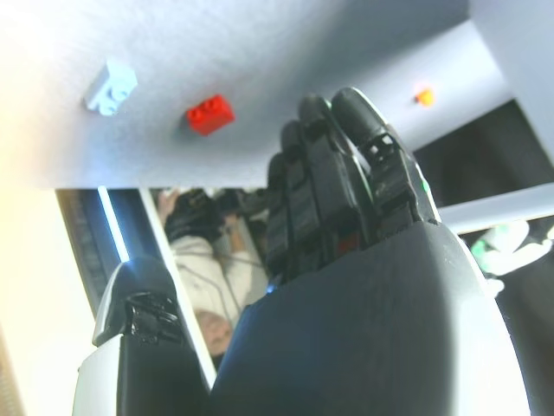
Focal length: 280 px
1. Could you check if the spot at x=80, y=265 is closer to the camera than 9 inches?
No
2. I'd like the distance from the camera to the spot at x=383, y=61.
10.4 inches
3. distance from camera to the spot at x=66, y=207?
17.4 inches
4. How much farther from the viewer is the spot at x=42, y=363 than the spot at x=169, y=131?
5.1 inches
5. Depth estimate for the spot at x=76, y=159, please.
8.8 inches
6. Distance of the spot at x=165, y=119 from camera < 5.5 inches?
No
